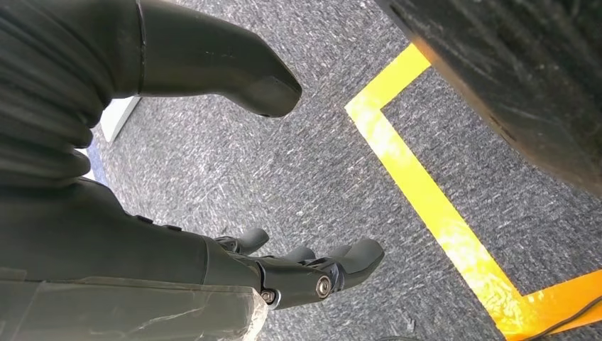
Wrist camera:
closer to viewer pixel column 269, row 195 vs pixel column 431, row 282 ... pixel column 431, row 282
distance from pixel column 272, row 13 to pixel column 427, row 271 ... 0.776 meters
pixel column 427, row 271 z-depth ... 0.565 meters
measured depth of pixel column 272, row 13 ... 0.905 meters
